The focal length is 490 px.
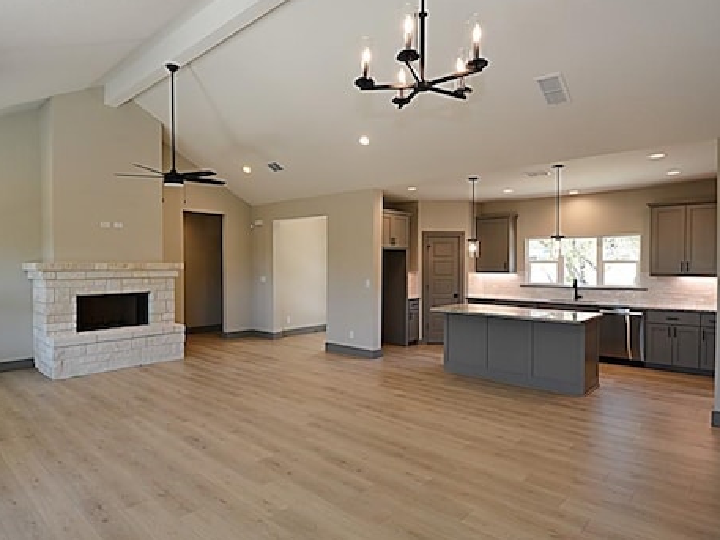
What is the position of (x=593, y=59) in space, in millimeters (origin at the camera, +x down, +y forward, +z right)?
(-1733, 4142, 1911)

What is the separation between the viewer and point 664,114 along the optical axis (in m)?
4.58

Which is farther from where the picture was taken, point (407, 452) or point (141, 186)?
point (141, 186)

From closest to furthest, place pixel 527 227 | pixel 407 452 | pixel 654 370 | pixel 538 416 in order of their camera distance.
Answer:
pixel 407 452
pixel 538 416
pixel 654 370
pixel 527 227

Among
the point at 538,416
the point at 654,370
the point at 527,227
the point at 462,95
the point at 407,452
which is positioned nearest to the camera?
the point at 462,95

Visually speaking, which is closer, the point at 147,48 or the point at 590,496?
the point at 590,496

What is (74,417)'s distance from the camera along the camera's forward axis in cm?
471

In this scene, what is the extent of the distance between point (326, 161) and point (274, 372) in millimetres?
3138

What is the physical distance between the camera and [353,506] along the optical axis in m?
3.04

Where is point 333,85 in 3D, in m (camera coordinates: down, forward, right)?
(-2.02, 5.43, -0.30)

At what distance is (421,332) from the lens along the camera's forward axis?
9302 millimetres

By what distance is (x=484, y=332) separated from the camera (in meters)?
6.46

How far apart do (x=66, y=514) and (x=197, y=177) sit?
3.89 meters

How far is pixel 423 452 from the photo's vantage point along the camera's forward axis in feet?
12.8

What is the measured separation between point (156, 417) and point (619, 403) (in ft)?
16.0

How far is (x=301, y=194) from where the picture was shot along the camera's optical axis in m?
8.68

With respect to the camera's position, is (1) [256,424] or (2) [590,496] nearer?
(2) [590,496]

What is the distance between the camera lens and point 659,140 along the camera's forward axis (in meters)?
4.98

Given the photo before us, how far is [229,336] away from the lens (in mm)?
9721

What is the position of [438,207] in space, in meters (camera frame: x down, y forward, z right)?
(-1.18, 9.31, 1.47)

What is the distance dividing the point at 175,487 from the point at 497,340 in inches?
171

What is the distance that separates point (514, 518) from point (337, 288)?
5568mm

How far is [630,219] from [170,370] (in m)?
7.51
